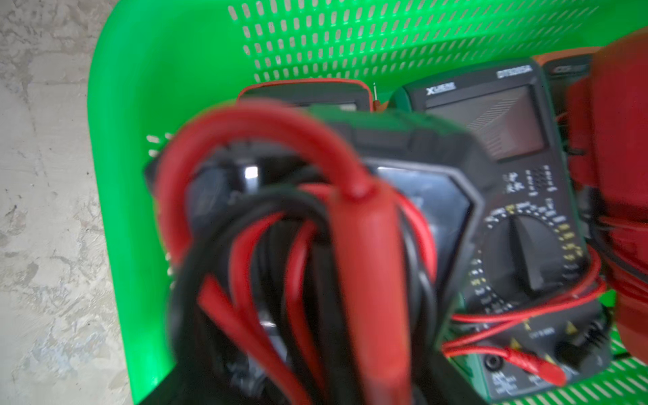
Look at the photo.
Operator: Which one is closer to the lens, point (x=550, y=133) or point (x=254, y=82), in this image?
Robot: point (x=550, y=133)
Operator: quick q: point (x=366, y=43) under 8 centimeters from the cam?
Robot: no
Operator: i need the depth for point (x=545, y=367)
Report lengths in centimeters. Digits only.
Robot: 10.5
